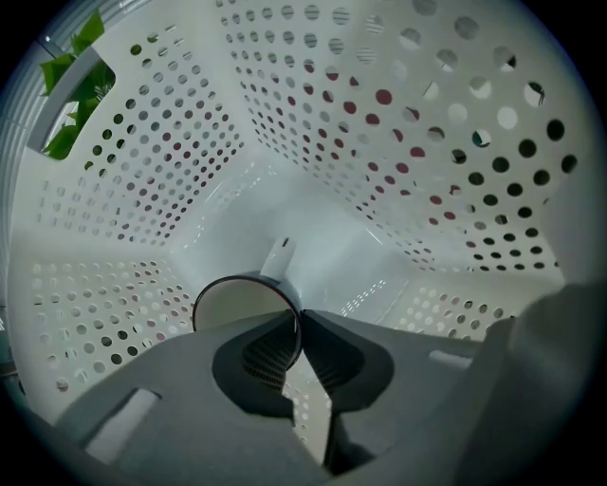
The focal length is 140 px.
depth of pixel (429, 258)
Close to 132 mm.

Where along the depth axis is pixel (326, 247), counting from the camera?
Around 187 mm.

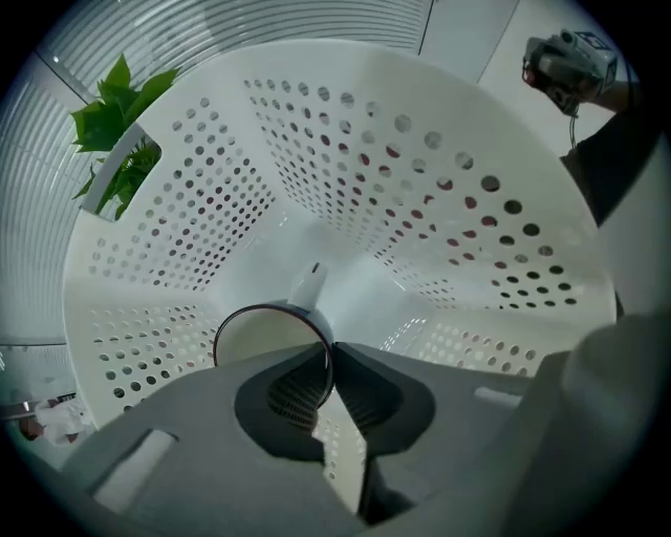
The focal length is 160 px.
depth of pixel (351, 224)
Close to 193 mm.

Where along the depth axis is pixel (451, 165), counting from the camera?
Around 61 mm.

